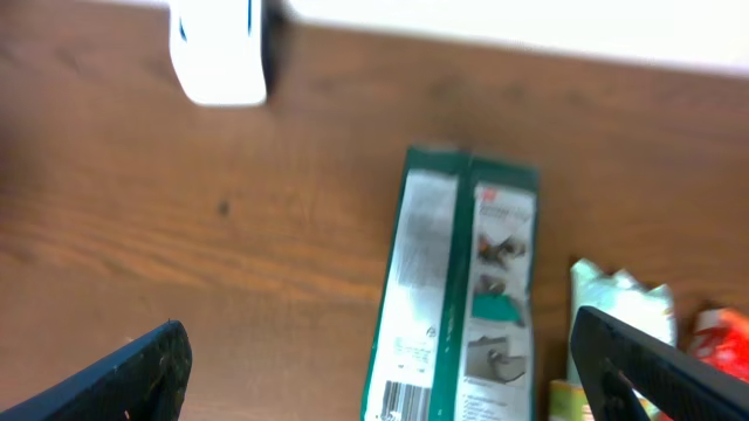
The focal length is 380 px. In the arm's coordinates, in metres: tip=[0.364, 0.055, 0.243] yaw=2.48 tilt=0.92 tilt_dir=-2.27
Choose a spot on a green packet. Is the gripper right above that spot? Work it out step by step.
Green packet: pixel (451, 269)
Where the gripper would land: (356, 391)
Offset right in the image ≈ 0.082 m
Offset up in the image ≈ 0.097 m
Image right, in the arm's axes = (cos(yaw), sin(yaw)) = (cos(2.48), sin(2.48)) = (-0.789, 0.614)
Image up, in the arm's axes = (-sin(yaw), cos(yaw)) = (-0.614, -0.789)
Move = offset right * image right + offset up * image up = 0.082 * (-0.789, 0.614) + 0.097 * (-0.614, -0.789) = (-0.124, -0.026) m
Target = tip + move = (0.364, 0.055) + (-0.124, -0.026) = (0.240, 0.029) m
Distance to move = sqrt((-0.124)^2 + (-0.026)^2) = 0.127 m
Lined up (within 0.02 m)? 0.127 >= 0.02, so no
